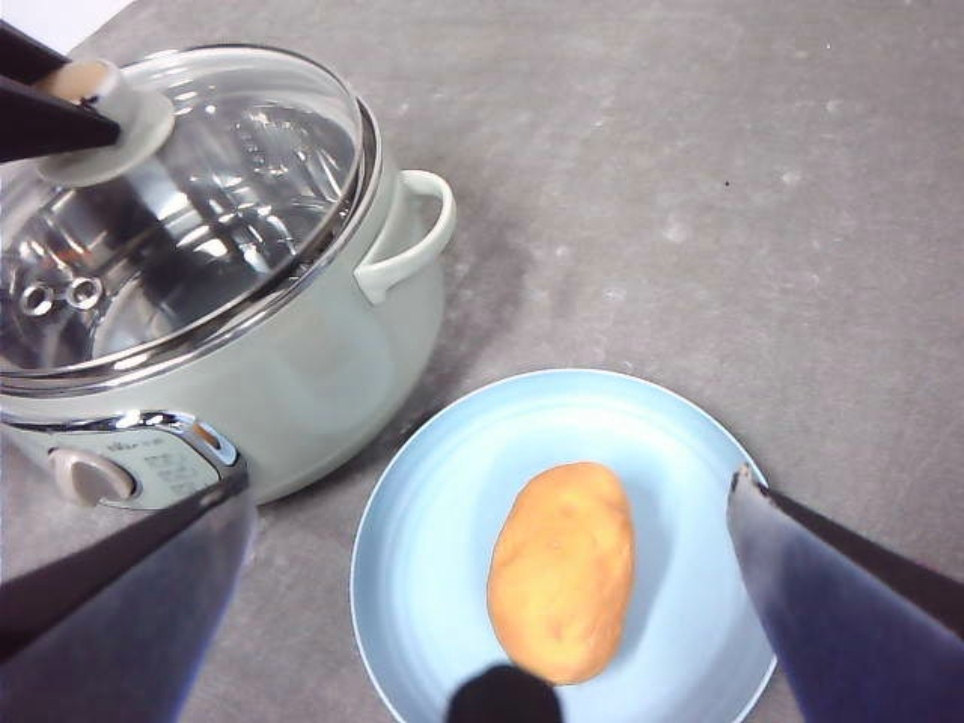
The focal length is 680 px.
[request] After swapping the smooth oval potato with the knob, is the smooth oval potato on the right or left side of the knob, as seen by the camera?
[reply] left
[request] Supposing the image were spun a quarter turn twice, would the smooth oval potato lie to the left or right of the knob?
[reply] left
